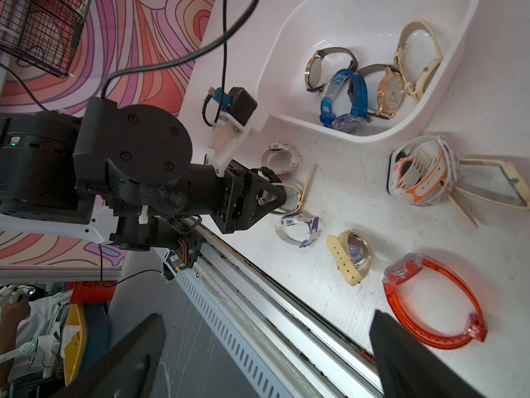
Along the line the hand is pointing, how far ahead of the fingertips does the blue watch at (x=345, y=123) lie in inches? 9.0
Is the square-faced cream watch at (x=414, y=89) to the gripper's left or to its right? right
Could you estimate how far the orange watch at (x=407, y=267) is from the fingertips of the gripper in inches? 6.5
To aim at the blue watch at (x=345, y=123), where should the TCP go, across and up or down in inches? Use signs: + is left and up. -3.5, +1.6
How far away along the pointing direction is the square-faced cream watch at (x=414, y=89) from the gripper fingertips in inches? 8.3
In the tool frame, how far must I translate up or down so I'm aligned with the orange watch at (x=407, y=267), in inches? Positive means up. -2.2
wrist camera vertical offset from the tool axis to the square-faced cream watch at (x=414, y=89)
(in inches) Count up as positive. +3.1
